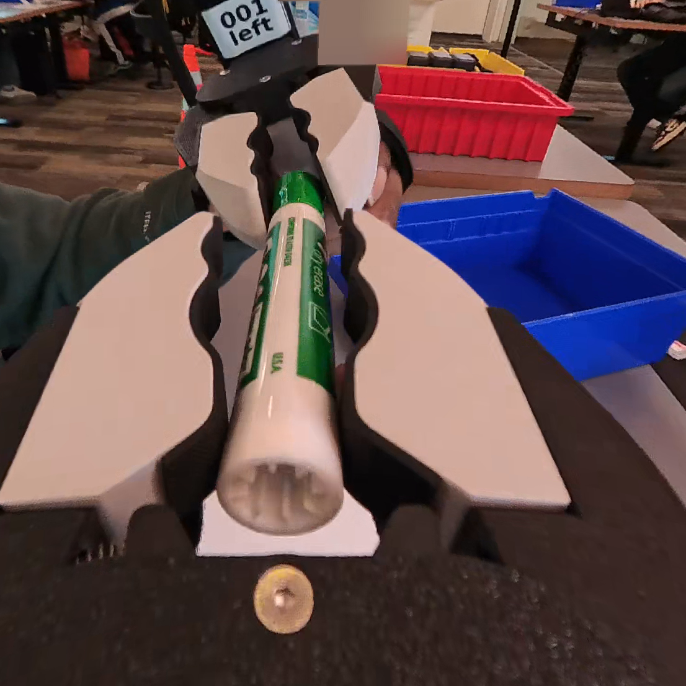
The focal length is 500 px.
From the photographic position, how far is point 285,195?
0.149 meters

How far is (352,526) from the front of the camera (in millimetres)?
374

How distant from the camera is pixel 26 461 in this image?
0.066 m

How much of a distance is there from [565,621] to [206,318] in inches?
2.76

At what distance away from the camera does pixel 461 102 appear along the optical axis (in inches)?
32.11

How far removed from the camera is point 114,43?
396.3 cm

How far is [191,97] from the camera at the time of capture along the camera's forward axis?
0.959 metres

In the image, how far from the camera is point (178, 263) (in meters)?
0.101

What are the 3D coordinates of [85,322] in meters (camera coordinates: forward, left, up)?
(0.086, 0.047, 0.004)

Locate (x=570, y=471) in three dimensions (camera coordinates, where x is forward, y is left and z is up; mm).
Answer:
(74, -29, -16)

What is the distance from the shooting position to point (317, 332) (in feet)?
0.319

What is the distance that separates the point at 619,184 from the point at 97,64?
5.017 meters

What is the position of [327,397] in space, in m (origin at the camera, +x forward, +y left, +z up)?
(0.086, 0.003, -0.008)

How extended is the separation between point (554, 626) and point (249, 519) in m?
0.040

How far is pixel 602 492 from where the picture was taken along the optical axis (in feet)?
0.236
